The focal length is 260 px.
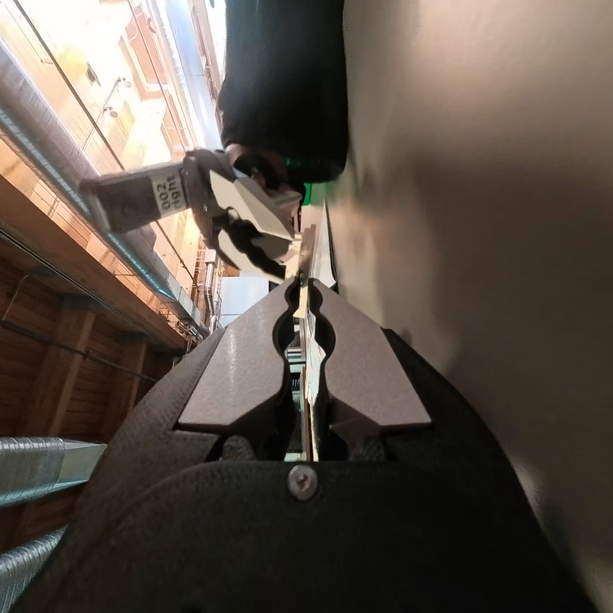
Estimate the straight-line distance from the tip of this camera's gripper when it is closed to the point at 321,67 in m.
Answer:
0.19

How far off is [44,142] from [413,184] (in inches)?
117.30

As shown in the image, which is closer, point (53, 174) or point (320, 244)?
point (320, 244)

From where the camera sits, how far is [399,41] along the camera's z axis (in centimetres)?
11.4

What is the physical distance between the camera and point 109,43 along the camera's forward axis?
338.8cm

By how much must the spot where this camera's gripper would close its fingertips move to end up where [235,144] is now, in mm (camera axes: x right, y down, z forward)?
(-66, -135, 86)

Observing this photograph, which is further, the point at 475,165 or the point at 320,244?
the point at 320,244

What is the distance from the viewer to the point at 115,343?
3932 mm

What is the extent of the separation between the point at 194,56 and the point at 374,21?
6891mm

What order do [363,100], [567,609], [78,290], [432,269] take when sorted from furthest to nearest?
[78,290] → [363,100] → [432,269] → [567,609]

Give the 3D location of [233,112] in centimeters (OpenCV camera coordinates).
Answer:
(-6.6, -17.6, 23.3)

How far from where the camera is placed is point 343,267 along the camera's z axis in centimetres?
23.9

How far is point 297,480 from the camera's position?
2.02 inches

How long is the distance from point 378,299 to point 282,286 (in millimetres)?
61

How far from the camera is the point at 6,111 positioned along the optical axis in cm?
171.2

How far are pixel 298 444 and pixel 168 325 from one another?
118.68 inches

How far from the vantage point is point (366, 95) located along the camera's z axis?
6.36 inches

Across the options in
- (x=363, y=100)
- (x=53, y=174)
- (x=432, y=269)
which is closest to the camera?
(x=432, y=269)

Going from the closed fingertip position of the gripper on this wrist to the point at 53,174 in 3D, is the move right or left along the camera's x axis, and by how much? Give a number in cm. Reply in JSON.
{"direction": "left", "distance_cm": 208.5}

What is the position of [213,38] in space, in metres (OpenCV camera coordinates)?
(-1.803, -5.181, 4.966)

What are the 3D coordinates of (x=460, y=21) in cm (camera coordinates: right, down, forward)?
(4.5, -8.4, 7.5)

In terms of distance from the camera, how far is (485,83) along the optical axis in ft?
0.22

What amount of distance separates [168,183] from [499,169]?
26.8 centimetres

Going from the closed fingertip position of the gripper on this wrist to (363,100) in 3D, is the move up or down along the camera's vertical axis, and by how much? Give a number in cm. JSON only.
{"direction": "up", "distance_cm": 11.8}

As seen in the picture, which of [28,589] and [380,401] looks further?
[380,401]

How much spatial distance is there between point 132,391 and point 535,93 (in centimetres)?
478.3

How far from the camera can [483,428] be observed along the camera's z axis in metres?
0.06
